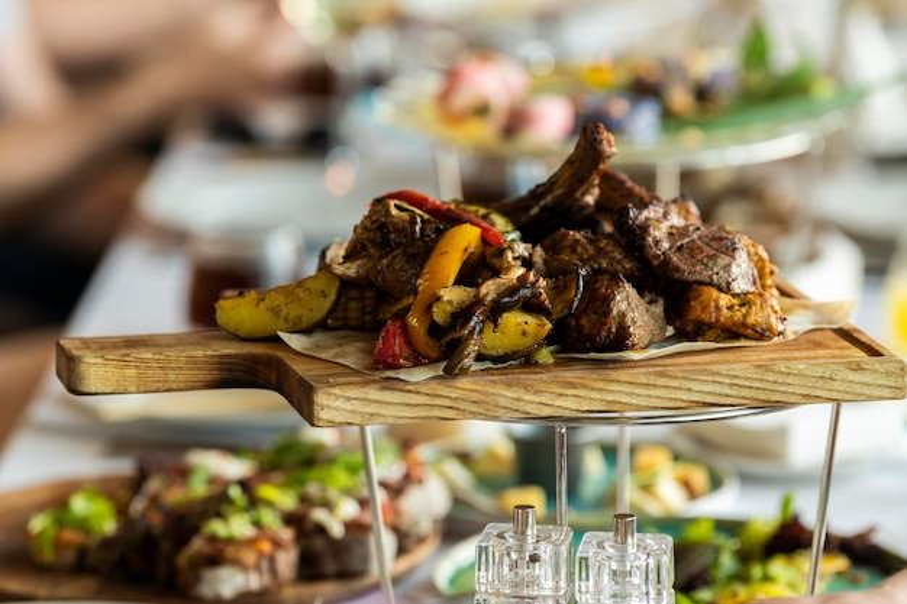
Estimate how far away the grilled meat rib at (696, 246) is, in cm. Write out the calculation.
Edges: (627, 205), (758, 289)
Physical span ~ 8.7 cm
Span in the image = sqrt((758 - 627)**2 + (289 - 205)**2) = 156 px
Focal length ~ 2600 px
Distance from the camera = focal length * physical span / span in the image = 2600 * 8.7 / 156 = 145.0 cm
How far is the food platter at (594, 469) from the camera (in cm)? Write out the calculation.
Edges: (445, 479), (732, 469)
Physical span ~ 22.4 cm
Span in the image = sqrt((732 - 445)**2 + (479 - 469)**2) = 287 px
Distance from the camera = focal length * physical span / span in the image = 2600 * 22.4 / 287 = 202.9 cm
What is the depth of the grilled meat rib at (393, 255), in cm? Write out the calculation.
Edges: (401, 202), (357, 283)
Physical span ~ 5.2 cm
Span in the image = sqrt((401 - 357)**2 + (283 - 202)**2) = 92 px
Distance from the camera = focal length * physical span / span in the image = 2600 * 5.2 / 92 = 147.0 cm
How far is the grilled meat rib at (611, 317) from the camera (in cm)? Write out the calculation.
Edges: (557, 330), (666, 330)
Physical span ~ 5.9 cm
Span in the image = 666 - 557 = 109 px
Distance from the camera = focal length * physical span / span in the image = 2600 * 5.9 / 109 = 140.7 cm
